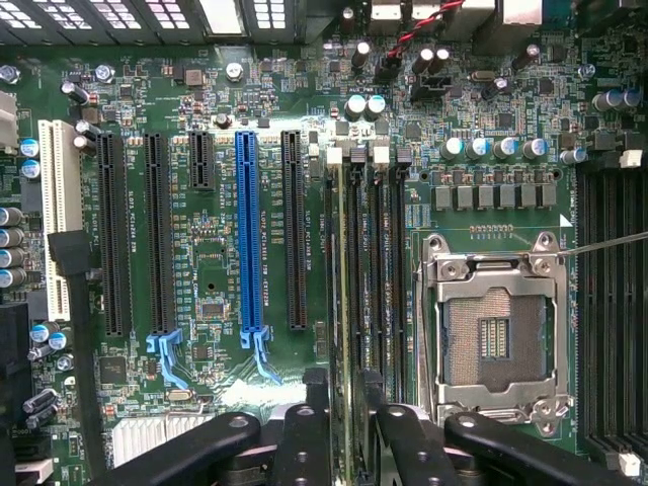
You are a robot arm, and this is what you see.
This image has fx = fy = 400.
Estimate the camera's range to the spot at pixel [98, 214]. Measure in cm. approx. 18.2 centimetres
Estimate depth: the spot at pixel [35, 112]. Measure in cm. approx. 17.9 centimetres
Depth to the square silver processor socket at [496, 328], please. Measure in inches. approx. 7.6 inches
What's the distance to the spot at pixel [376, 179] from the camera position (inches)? approx. 7.2 inches
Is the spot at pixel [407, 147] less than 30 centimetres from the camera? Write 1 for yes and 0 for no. 1
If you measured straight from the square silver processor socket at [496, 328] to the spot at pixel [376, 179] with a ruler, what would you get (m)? approx. 0.093 metres
